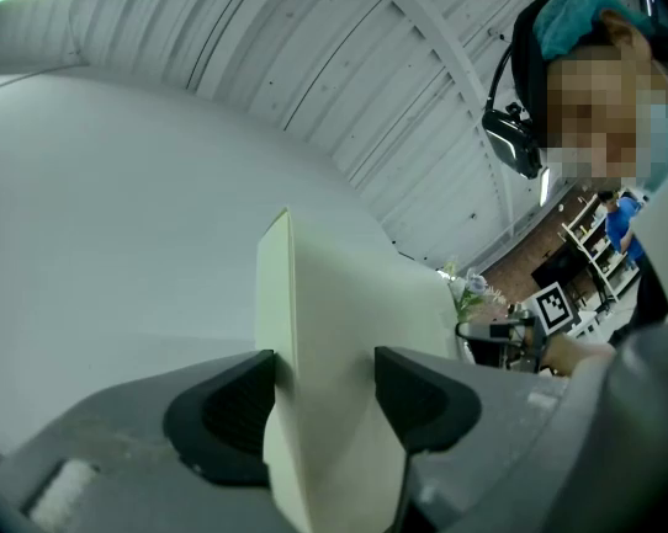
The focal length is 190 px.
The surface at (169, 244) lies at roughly 21 centimeters from the camera.
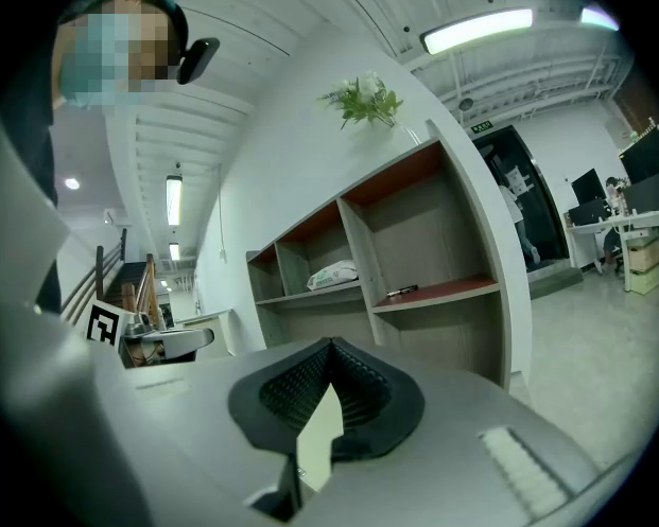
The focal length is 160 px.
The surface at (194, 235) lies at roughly 316 centimeters from the camera.
